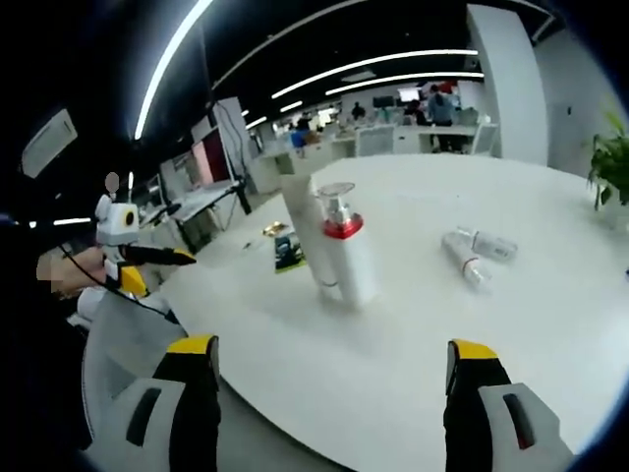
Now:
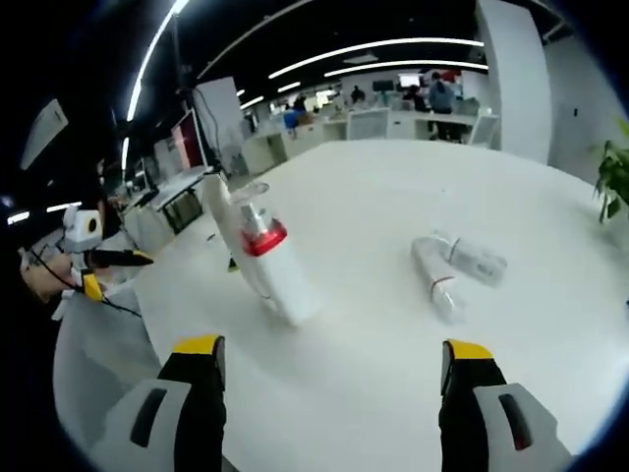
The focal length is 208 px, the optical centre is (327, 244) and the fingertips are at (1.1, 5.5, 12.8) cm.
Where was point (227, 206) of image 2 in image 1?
[313, 199]
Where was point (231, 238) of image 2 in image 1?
[309, 229]
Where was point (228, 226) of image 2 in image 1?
[310, 218]
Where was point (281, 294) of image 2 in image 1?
[354, 277]
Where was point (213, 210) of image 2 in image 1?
[291, 205]
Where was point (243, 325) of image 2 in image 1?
[299, 314]
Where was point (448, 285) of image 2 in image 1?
[476, 264]
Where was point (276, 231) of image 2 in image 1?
[356, 222]
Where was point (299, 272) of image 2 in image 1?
[367, 258]
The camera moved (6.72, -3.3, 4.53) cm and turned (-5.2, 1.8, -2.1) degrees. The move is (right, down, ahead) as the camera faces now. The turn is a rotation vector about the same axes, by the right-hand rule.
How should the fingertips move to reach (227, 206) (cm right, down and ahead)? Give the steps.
Same point in image 1: (313, 199)
Lens distortion: too large to triangulate
Estimated depth ≈ 16.1 cm
Right of the camera ≈ -8.6 cm
Down from the camera ≈ -3.3 cm
Offset = (right, down, depth) - fingertips = (-8.6, -3.3, 16.1) - (1.1, 5.5, 12.8) = (-9.7, -8.8, 3.3) cm
Between the fingers? no
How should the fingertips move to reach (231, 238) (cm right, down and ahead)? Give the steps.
Same point in image 1: (309, 229)
Lens distortion: too large to triangulate
Estimated depth ≈ 19.0 cm
Right of the camera ≈ -9.5 cm
Down from the camera ≈ -0.6 cm
Offset = (right, down, depth) - fingertips = (-9.5, -0.6, 19.0) - (1.1, 5.5, 12.8) = (-10.6, -6.1, 6.2) cm
Between the fingers? no
